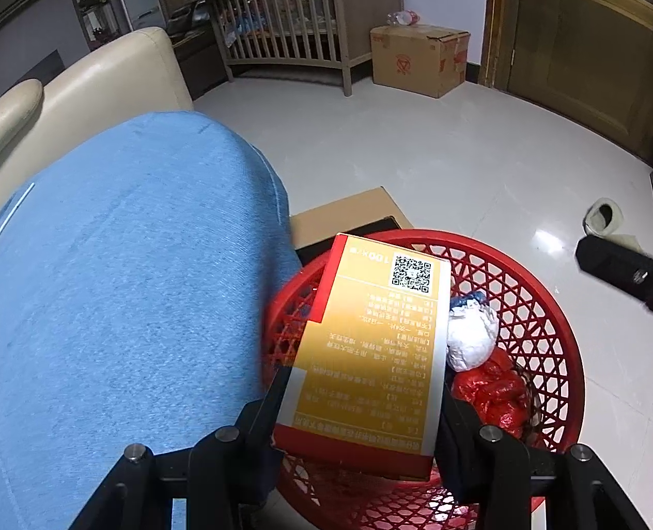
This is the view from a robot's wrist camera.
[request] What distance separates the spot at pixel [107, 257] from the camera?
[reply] 9.3 inches
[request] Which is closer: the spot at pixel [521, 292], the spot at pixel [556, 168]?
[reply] the spot at pixel [521, 292]
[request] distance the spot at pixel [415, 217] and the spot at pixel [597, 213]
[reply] 30.0 inches
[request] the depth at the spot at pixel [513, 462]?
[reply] 2.1 inches
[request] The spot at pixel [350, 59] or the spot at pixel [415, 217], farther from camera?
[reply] the spot at pixel [350, 59]
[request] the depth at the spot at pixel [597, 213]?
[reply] 34.8 inches
